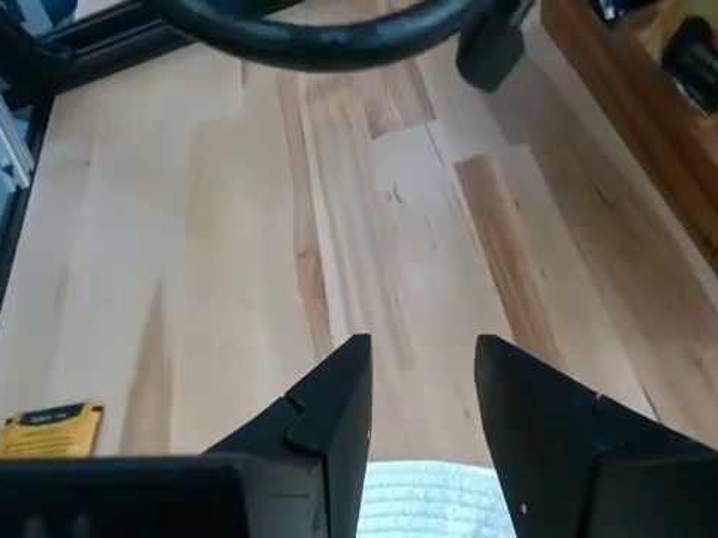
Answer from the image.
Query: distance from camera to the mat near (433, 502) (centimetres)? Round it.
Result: Looks like 20 cm.
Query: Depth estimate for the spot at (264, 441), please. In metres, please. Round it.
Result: 0.06 m from the camera.
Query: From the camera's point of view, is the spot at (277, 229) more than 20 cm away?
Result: Yes.
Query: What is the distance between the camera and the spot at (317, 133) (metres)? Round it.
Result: Its depth is about 0.33 m.
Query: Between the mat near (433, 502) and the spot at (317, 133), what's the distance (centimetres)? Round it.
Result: They're about 24 cm apart.
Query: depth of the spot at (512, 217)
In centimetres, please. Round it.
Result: About 26 cm from the camera.
